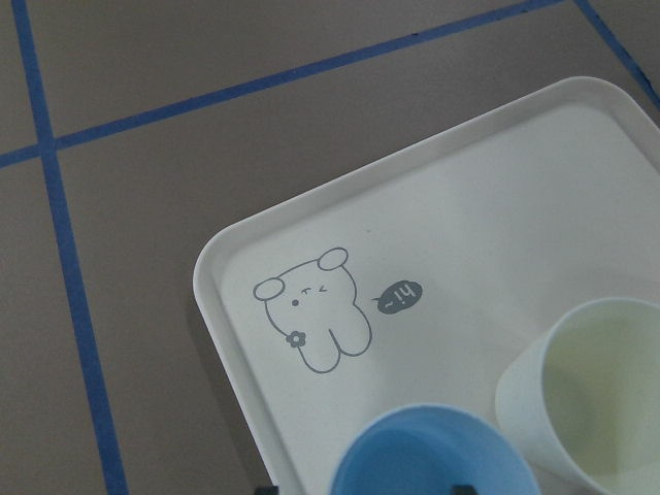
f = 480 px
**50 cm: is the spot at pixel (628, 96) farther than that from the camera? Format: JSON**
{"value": false}

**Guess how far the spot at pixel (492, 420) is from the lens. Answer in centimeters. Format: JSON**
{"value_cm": 25.3}

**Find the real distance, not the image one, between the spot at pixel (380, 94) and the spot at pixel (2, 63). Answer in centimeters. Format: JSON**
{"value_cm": 26.4}

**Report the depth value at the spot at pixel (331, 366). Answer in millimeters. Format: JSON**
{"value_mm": 261}

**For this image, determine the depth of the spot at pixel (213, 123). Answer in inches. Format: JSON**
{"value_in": 12.5}

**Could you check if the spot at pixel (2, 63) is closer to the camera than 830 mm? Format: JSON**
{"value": true}

